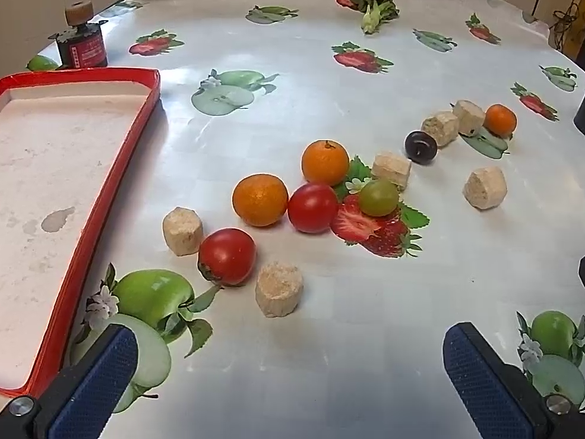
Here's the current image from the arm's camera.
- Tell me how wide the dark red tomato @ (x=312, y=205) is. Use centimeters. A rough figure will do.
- ~3 centimeters.
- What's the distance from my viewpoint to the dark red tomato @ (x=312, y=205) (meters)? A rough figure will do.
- ~0.22 meters.
